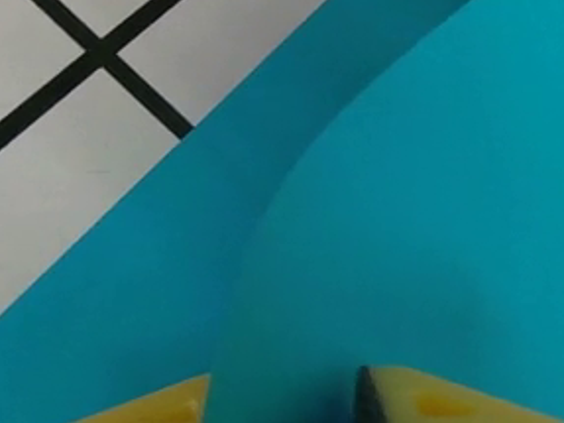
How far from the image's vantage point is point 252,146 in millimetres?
145

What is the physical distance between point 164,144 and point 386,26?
0.056m

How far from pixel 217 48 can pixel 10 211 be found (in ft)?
0.162

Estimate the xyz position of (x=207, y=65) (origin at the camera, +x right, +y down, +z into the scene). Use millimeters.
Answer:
(-14, -28, 147)

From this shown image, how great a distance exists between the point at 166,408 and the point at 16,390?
1.90 inches

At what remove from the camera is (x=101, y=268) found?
0.130 m

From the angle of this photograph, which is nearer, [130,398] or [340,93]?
[130,398]

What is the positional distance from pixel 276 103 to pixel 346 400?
0.236ft

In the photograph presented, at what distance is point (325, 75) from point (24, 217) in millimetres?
64

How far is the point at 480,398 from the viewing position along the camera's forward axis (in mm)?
82

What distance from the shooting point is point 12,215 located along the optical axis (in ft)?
0.419

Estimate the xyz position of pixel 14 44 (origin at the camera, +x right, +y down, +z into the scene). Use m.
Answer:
(-0.047, -0.030, 0.136)

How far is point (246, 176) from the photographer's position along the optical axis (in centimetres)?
14.3

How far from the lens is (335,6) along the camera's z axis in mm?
160

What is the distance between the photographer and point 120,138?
0.450 feet

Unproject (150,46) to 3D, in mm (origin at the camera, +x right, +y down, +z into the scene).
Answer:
(-25, -31, 144)

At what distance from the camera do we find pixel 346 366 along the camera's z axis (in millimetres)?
91

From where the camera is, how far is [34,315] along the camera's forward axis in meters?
0.125
